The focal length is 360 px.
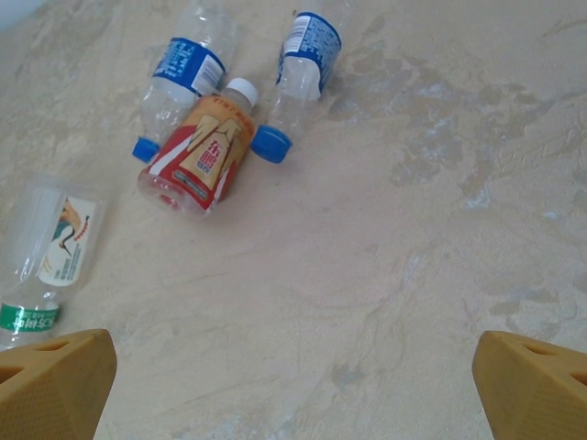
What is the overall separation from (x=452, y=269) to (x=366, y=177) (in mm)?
97

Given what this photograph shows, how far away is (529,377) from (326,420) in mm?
212

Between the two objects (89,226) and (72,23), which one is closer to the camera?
(89,226)

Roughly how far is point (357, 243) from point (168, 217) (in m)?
0.176

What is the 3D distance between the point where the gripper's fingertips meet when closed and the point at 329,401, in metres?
0.190

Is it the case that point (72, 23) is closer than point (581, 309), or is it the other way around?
point (581, 309)

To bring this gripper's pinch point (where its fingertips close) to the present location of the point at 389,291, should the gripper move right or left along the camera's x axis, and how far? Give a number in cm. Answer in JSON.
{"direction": "right", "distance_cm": 7.2}

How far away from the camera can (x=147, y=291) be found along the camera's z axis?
320mm

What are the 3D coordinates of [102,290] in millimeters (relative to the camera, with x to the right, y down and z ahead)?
(-176, 67, 334)

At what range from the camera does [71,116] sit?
414mm

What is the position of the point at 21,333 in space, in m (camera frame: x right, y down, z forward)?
(-0.227, 0.097, 0.302)

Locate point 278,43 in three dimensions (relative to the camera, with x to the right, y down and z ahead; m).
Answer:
(-0.013, -0.176, 0.363)

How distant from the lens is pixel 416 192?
0.923 feet

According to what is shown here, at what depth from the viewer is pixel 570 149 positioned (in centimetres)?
26.0

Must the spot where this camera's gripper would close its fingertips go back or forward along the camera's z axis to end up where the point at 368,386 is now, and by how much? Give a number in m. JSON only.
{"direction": "forward", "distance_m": 0.158}

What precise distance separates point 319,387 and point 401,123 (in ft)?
0.716

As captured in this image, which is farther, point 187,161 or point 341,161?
point 341,161

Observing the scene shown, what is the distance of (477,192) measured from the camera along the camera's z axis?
0.269 meters

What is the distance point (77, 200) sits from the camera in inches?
11.89

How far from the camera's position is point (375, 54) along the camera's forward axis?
328 millimetres

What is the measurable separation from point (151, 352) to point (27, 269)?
122 mm

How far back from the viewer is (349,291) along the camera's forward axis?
274 mm

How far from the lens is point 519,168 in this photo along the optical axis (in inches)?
10.47

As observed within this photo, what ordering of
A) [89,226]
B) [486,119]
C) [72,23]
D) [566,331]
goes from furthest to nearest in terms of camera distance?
[72,23], [89,226], [486,119], [566,331]

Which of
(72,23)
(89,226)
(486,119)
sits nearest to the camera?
(486,119)

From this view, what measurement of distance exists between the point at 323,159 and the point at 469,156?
0.115m

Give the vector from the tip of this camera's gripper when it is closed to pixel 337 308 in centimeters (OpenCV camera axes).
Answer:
(3.4, 3.4, 17.9)
